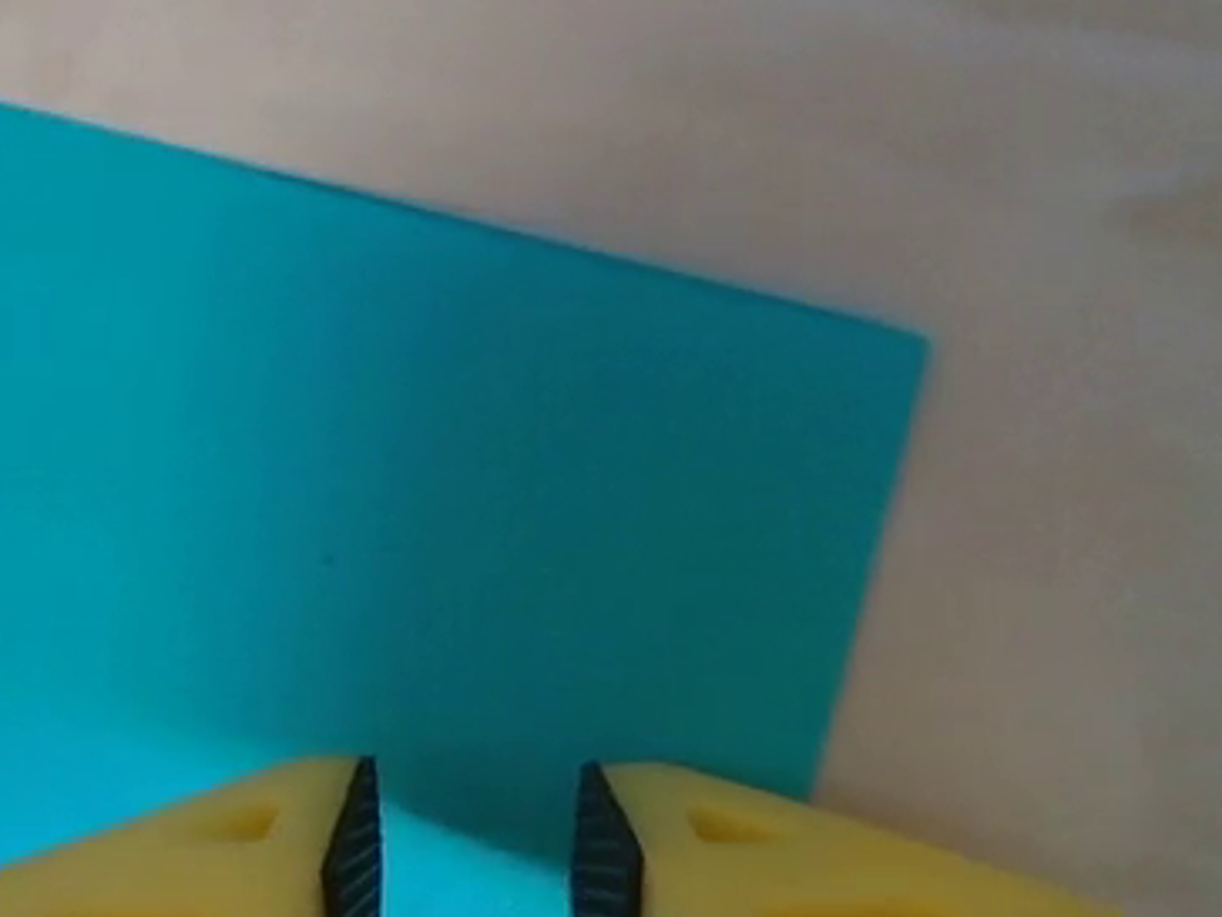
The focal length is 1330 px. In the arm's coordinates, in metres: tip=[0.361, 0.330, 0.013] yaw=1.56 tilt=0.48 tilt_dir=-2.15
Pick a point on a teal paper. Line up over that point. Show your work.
Teal paper: at (162, 471)
Spot straight below the gripper: (503, 801)
Gap right in the image ≈ -0.027 m
Gap up in the image ≈ 0.022 m
Image right, in the arm's axes = (cos(yaw), sin(yaw)) = (cos(1.56), sin(1.56)) = (0.011, 1.000)
Image up, in the arm's axes = (-sin(yaw), cos(yaw)) = (-1.000, 0.011)
Move = gap right × image right + gap up × image up = -0.027 × (0.011, 1.000) + 0.022 × (-1.000, 0.011) = (-0.022, -0.027) m
New position = tip + move = (0.361, 0.330) + (-0.022, -0.027) = (0.339, 0.303) m
Length of the move = √((-0.022)² + (-0.027)²) = 0.035 m
Lined up before moving (within 0.02 m)? 0.035 ≥ 0.02, so no
